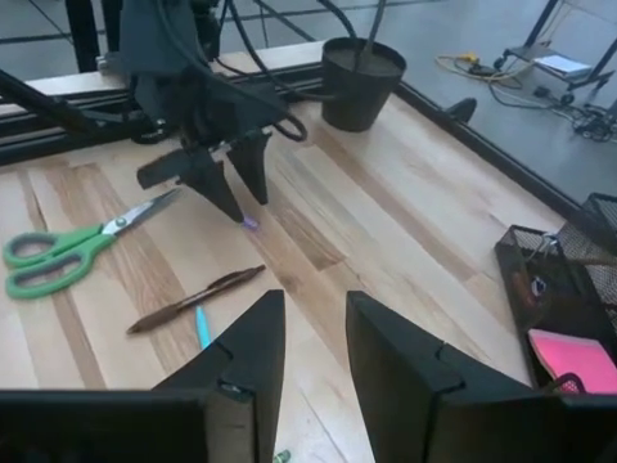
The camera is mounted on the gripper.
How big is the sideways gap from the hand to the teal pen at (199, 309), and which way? Just about 81 mm to the left.
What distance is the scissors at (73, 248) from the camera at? I'd say 400 mm.
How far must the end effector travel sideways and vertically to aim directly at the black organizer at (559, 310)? Move 272 mm to the right and 161 mm down.
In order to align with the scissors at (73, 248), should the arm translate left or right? Left for the scissors at (73, 248).
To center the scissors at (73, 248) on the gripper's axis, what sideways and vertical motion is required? The in-plane displacement from the gripper axis to the scissors at (73, 248) amounts to 206 mm to the left and 98 mm down.
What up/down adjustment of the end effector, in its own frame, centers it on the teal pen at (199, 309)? The TCP, moving up or down in the gripper frame to center on the teal pen at (199, 309), needs to go 141 mm down.
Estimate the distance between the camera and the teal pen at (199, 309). Its depth is about 379 mm.
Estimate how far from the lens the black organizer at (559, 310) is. The camera is 413 mm from the black organizer at (559, 310).
